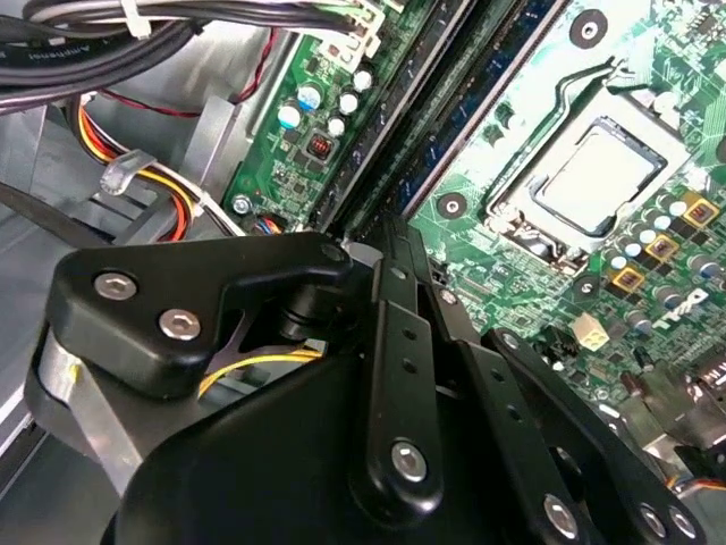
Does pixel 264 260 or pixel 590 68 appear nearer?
pixel 264 260

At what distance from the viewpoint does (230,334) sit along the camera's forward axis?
0.325ft

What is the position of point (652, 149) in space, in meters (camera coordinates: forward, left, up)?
(0.163, -0.107, 0.044)

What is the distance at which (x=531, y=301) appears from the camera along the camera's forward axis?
206 millimetres

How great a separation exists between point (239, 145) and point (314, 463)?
0.463 ft

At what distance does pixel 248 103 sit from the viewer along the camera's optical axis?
171 mm

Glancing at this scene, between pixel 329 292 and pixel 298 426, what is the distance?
1.79 inches

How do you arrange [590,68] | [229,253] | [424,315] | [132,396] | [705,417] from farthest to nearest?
[705,417], [590,68], [424,315], [229,253], [132,396]

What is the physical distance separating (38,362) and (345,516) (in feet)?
0.20

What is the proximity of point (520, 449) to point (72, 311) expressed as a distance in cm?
7.6

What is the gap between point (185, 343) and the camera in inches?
2.81

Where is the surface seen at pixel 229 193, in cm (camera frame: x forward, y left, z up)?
(18.1, 5.3, 3.0)

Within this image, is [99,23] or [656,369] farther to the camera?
[656,369]

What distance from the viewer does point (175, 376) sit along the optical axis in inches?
2.78

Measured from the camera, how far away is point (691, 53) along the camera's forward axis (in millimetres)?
150

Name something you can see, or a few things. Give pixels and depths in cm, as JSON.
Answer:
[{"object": "processor socket", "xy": [596, 175], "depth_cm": 16.8}]

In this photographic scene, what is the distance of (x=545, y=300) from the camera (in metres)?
0.20

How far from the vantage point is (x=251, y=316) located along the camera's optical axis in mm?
103
